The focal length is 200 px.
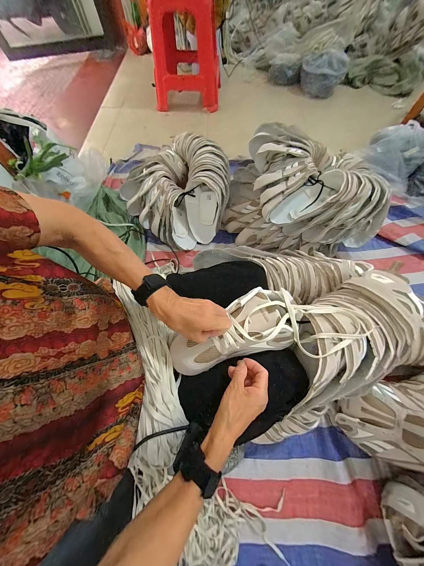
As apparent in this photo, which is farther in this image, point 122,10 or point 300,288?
point 122,10

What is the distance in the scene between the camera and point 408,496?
47.7 centimetres

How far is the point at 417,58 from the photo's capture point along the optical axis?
124.5 centimetres

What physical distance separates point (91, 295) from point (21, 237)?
0.311ft

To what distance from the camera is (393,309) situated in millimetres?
381

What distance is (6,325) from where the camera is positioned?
0.567 feet

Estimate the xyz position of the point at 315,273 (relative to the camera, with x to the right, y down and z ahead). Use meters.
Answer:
(0.272, -0.027, 0.538)

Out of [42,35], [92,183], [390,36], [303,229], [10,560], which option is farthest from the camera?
[42,35]

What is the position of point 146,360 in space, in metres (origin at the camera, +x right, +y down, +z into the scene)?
(-0.114, 0.131, 0.349)

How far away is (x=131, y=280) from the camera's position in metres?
0.307

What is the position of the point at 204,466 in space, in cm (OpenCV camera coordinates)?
(-1.0, 23.2, 26.7)

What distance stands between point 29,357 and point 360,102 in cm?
194.4

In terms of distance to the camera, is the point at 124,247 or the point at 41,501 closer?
the point at 41,501

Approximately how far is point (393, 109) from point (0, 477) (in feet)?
6.455

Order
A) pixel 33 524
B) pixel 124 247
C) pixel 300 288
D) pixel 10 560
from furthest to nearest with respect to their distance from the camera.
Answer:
pixel 300 288
pixel 124 247
pixel 33 524
pixel 10 560

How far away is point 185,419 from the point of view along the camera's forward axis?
34.6 centimetres

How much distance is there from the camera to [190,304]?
319 mm

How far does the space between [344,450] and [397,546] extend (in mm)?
164

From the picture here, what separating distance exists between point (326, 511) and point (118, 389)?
631 millimetres

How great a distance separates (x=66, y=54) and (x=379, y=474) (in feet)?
9.940

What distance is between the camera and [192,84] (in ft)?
3.676

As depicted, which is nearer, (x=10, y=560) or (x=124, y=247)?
(x=10, y=560)

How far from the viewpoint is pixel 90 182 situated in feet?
2.917
